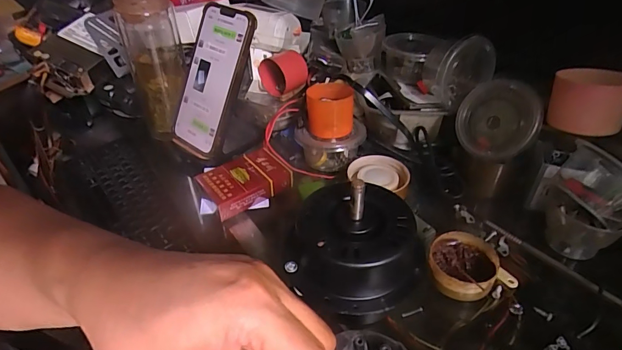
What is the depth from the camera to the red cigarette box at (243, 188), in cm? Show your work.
Edge pixels: (209, 198), (281, 162)
Physical size across the line of sight ≈ 8.5 cm
Size in the image = √((281 − 209)² + (198 − 162)²) = 80 px
Focal length ≈ 400 px
Distance from the camera = focal length × physical size ÷ size in the image = 400 × 8.5 ÷ 80 = 42.5 cm
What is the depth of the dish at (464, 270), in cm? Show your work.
Edge pixels: (428, 263), (500, 263)
Physical size across the line of sight ≈ 6.1 cm
Size in the image = 500 − 428 = 72 px
Distance from the camera = focal length × physical size ÷ size in the image = 400 × 6.1 ÷ 72 = 33.9 cm
